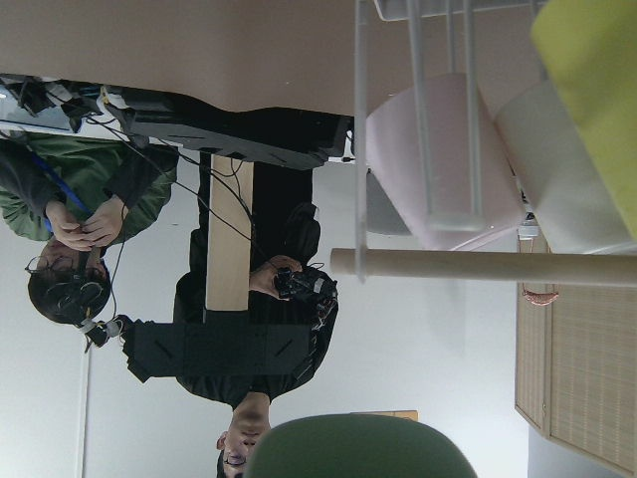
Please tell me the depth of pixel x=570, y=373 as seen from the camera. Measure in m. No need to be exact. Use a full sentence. From where the picture was taken, pixel x=570, y=373 is about 1.82 m away.
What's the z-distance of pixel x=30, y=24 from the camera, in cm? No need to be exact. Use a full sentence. Pixel x=30, y=24 sits 34 cm from the camera.
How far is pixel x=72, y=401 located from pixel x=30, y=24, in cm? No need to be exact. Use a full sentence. A straight line from pixel x=72, y=401 to pixel x=30, y=24 would be 238 cm long.
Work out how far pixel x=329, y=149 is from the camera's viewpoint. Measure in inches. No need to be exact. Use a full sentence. Measured from the camera, pixel x=329, y=149 is 23 in away.
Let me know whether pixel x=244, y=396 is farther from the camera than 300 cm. nope
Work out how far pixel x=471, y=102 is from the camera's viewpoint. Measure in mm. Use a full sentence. Seen from the camera, pixel x=471, y=102 lies at a depth of 199 mm.
